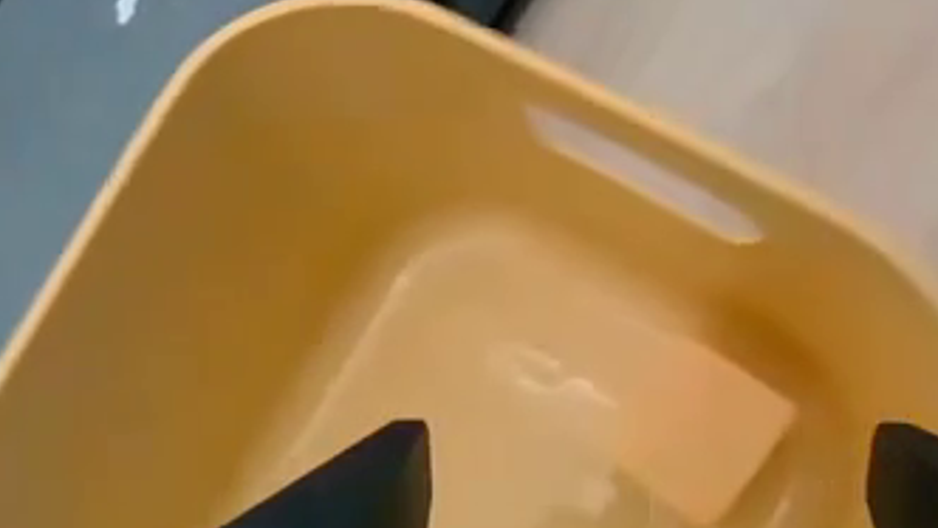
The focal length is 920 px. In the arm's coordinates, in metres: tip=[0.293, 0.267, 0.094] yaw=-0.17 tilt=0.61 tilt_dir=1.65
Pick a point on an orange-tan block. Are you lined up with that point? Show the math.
Orange-tan block: at (702, 422)
Where the gripper would land if it went straight down: (683, 502)
Gap right in the image ~ 0.004 m
Gap up in the image ~ 0.015 m
Image right, in the arm's axes = (cos(yaw), sin(yaw)) = (cos(-0.17), sin(-0.17)) = (0.986, -0.169)
Image up, in the arm's axes = (-sin(yaw), cos(yaw)) = (0.169, 0.986)
Move = gap right * image right + gap up * image up = 0.004 * (0.986, -0.169) + 0.015 * (0.169, 0.986) = (0.006, 0.014) m
Target = tip + move = (0.293, 0.267) + (0.006, 0.014) = (0.299, 0.281) m
Length of the move = sqrt(0.006**2 + 0.014**2) = 0.015 m
Lined up (within 0.02 m)? 0.015 < 0.02, so yes
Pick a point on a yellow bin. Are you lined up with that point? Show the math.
Yellow bin: at (363, 255)
Where the gripper would land if it went straight down: (683, 502)
Gap right in the image ~ -0.072 m
Gap up in the image ~ 0.057 m
Image right, in the arm's axes = (cos(yaw), sin(yaw)) = (cos(-0.17), sin(-0.17)) = (0.986, -0.169)
Image up, in the arm's axes = (-sin(yaw), cos(yaw)) = (0.169, 0.986)
Move = gap right * image right + gap up * image up = -0.072 * (0.986, -0.169) + 0.057 * (0.169, 0.986) = (-0.061, 0.068) m
Target = tip + move = (0.293, 0.267) + (-0.061, 0.068) = (0.232, 0.335) m
Length of the move = sqrt((-0.061)**2 + 0.068**2) = 0.091 m
Lined up (within 0.02 m)? 0.091 >= 0.02, so no
